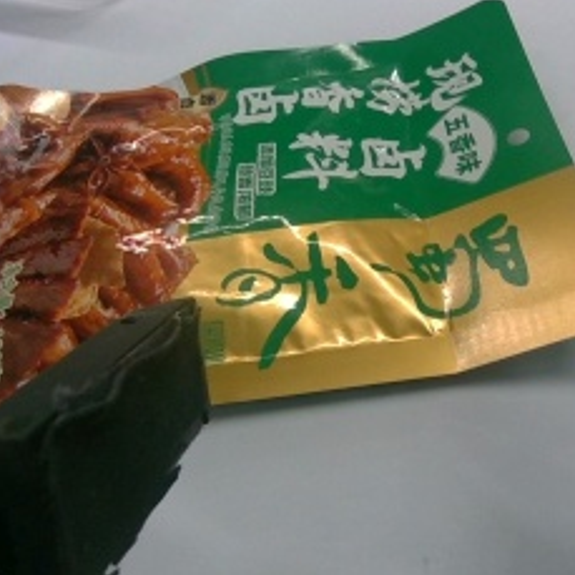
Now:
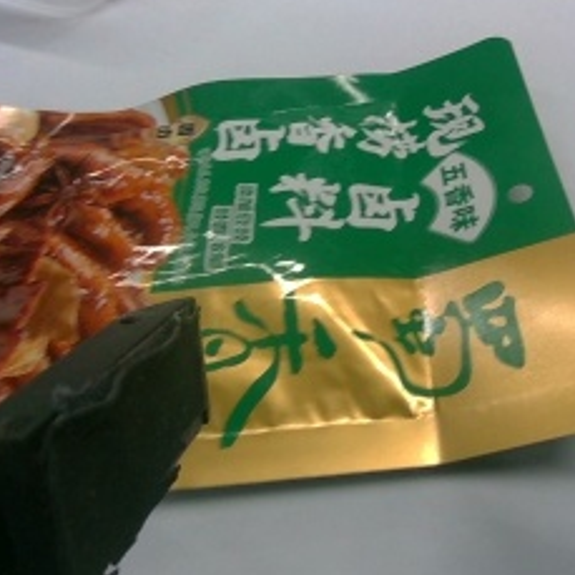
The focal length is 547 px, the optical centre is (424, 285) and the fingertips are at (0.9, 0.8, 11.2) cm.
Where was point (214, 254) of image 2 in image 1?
[242, 205]
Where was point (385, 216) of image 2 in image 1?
[395, 165]
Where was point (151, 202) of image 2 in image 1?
[181, 164]
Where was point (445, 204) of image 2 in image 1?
[450, 152]
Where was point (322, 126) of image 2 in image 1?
[332, 90]
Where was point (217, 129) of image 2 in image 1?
[235, 97]
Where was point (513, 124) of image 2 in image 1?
[509, 77]
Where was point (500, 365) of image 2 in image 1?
[507, 285]
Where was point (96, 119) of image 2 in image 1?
[123, 96]
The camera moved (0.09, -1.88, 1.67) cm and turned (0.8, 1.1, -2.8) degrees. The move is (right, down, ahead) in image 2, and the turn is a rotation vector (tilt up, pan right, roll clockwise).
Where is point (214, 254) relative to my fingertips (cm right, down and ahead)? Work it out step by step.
Same point in image 1: (242, 205)
Lens distortion: small
With the camera's turn undone = (242, 205) rotated by (-0.8, -1.1, 2.8) degrees = (235, 203)
Parallax in y = 203 - 254 = -51 px
Pixels from centre = 203 - 285 = -82 px
Depth = (focal length * move down - pixels from centre * move ahead) / parallax = (547 * (-1.88) - (-82) * 1.67) / (-51) = (-1028.36 - (-136.94)) / (-51) = -891.42 / (-51) = 17.5 cm
Right of the camera = (x - centre x) * depth / focal length = (214 - 424) * 17.5 / 547 = -6.7 cm
Down from the camera = (y - centre y) * depth / focal length = (254 - 285) * 17.5 / 547 = -1.0 cm
Offset = (right, down, depth) - fingertips = (-6.7, -1.0, 17.5) - (0.9, 0.8, 11.2) = (-7.6, -1.8, 6.3) cm
Between the fingers? no
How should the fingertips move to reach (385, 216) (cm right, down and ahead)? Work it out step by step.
Same point in image 1: (395, 165)
Lens distortion: small
With the camera's turn undone = (395, 165) rotated by (-0.8, -1.1, 2.8) degrees = (390, 171)
Parallax in y = 171 - 216 = -45 px
Pixels from centre = 171 - 285 = -114 px
Depth = (focal length * move down - pixels from centre * move ahead) / parallax = (547 * (-1.88) - (-114) * 1.67) / (-45) = (-1028.36 - (-190.38)) / (-45) = -837.98 / (-45) = 18.6 cm
Right of the camera = (x - centre x) * depth / focal length = (385 - 424) * 18.6 / 547 = -1.3 cm
Down from the camera = (y - centre y) * depth / focal length = (216 - 285) * 18.6 / 547 = -2.3 cm
Offset = (right, down, depth) - fingertips = (-1.3, -2.3, 18.6) - (0.9, 0.8, 11.2) = (-2.2, -3.1, 7.4) cm
Between the fingers? no
